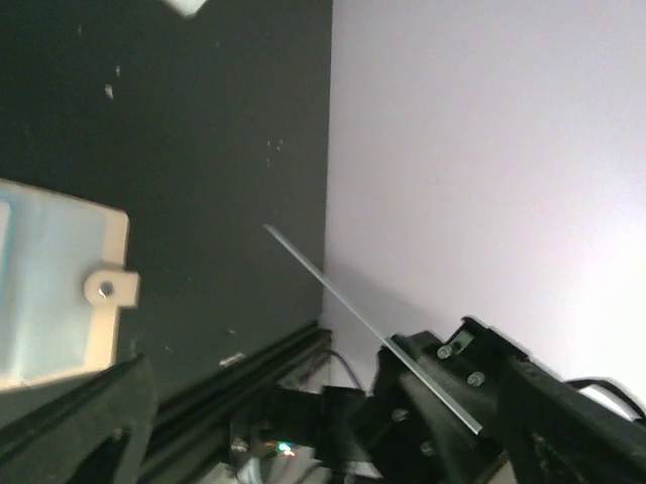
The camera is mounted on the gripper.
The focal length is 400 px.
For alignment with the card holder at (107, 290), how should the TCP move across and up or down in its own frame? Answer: 13.9 centimetres left and 6.2 centimetres down
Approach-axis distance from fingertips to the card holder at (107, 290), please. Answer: 13.7 centimetres
